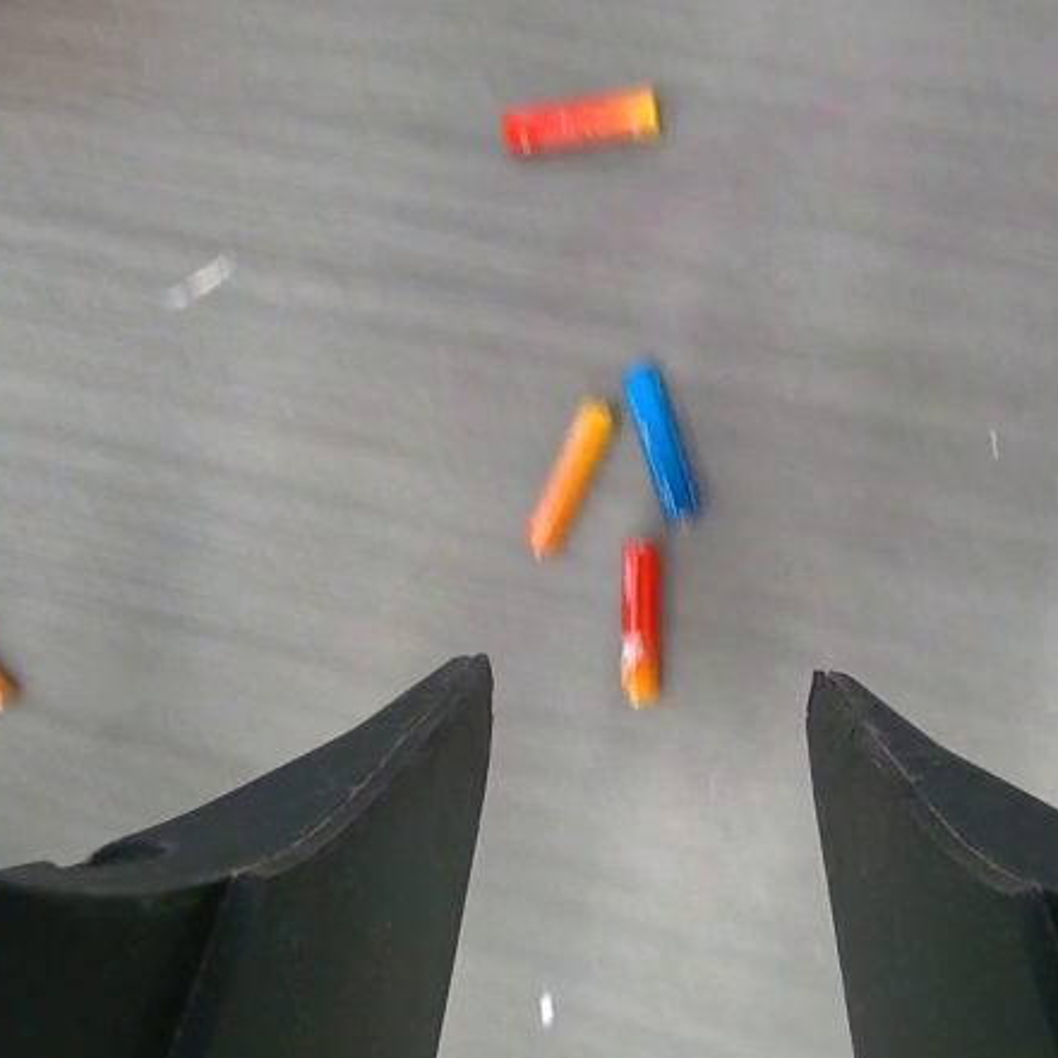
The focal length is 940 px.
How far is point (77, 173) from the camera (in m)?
0.285
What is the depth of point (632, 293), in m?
0.258
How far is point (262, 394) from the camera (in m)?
0.278
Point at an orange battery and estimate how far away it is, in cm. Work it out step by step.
Location: (615, 118)
Edges: (506, 136), (655, 111)
Size in the image = sqrt((655 - 506)^2 + (136 - 111)^2) = 151 px
Physical size: about 4.2 cm
Distance = focal length * physical size / size in the image = 940 * 4.2 / 151 = 26.1 cm
